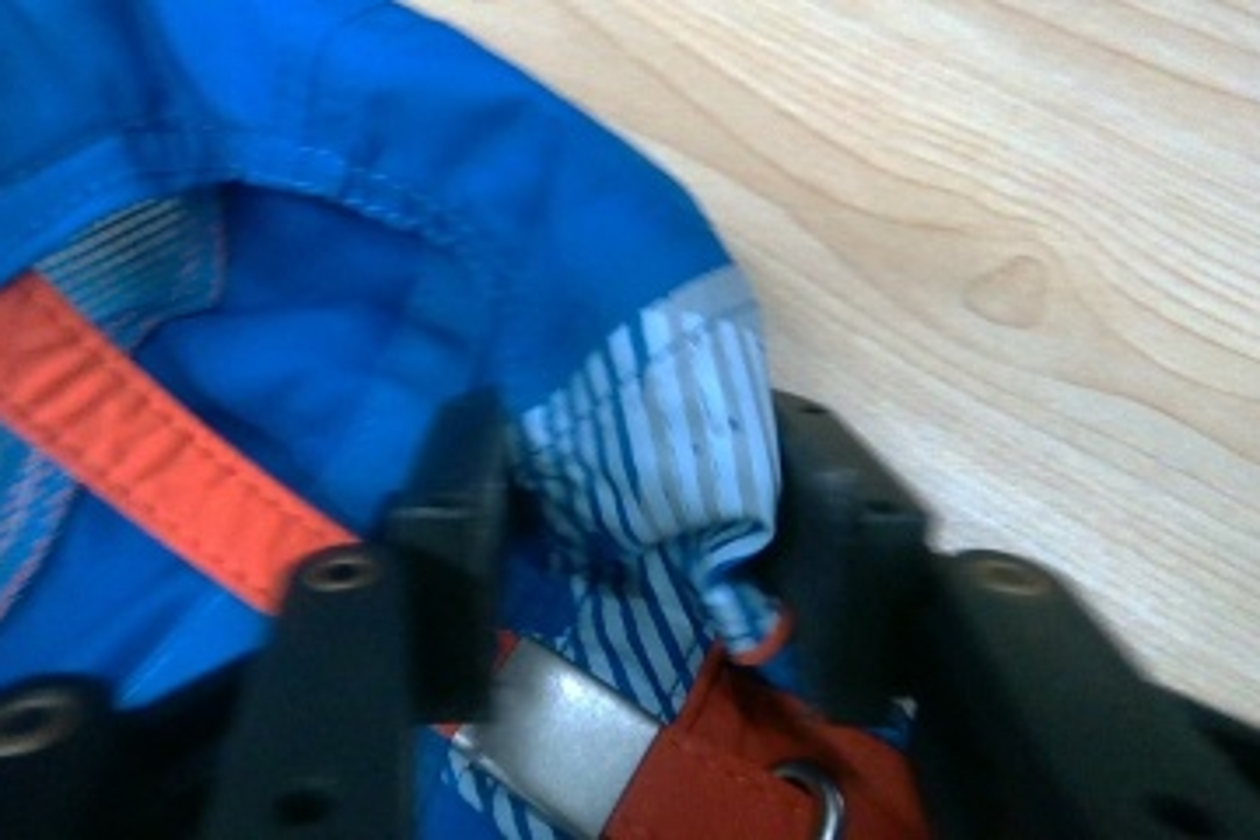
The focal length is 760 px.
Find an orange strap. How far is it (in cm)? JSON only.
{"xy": [103, 435], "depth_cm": 8.6}
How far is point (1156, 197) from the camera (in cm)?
12.7
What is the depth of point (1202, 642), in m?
0.11
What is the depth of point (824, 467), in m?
0.08
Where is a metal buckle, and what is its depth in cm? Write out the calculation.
Location: (565, 736)
Opposite edges: (519, 796), (595, 683)
Size in pixels = √((595 - 519)² + (796 - 683)²) = 136 px
Actual size ≈ 1.4 cm
Distance = focal length × actual size / size in pixels = 760 × 1.4 / 136 = 7.8 cm
